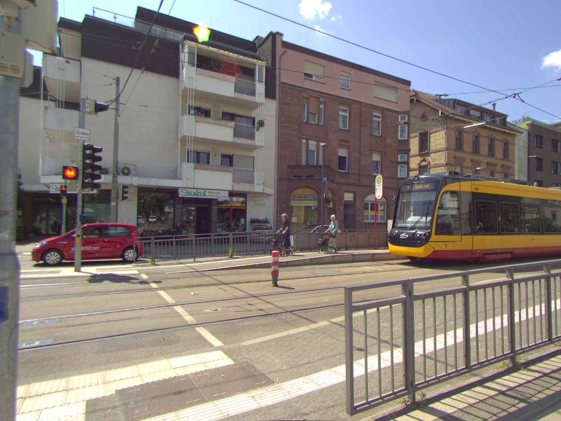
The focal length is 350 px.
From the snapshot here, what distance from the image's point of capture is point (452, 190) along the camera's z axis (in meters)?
12.6

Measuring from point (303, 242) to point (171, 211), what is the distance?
10.6m

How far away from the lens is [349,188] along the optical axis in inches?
1137

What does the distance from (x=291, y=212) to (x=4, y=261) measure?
17.3 metres

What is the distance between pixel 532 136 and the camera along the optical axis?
44.3 metres

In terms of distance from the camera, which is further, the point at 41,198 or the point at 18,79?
the point at 41,198

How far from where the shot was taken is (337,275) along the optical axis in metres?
9.42

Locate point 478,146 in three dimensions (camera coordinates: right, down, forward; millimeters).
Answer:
(22391, -6937, 37915)

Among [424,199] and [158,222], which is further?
[158,222]

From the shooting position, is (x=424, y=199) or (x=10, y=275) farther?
(x=424, y=199)

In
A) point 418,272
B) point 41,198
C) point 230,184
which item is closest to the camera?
point 418,272

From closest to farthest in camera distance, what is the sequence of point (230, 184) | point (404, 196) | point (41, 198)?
point (404, 196) → point (230, 184) → point (41, 198)

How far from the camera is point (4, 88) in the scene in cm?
207

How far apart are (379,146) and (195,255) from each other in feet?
70.7

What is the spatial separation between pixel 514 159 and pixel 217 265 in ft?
146

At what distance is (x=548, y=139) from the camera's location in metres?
45.6

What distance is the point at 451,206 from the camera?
12.7 m

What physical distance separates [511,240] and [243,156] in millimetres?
16839

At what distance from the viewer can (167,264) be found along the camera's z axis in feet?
37.4

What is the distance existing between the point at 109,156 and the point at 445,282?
18938 millimetres

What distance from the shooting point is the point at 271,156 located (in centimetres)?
2543

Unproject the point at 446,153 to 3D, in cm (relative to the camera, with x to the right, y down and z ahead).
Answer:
(1733, -572, 3519)

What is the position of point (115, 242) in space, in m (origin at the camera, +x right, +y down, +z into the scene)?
(-6.12, 1.16, 13.25)
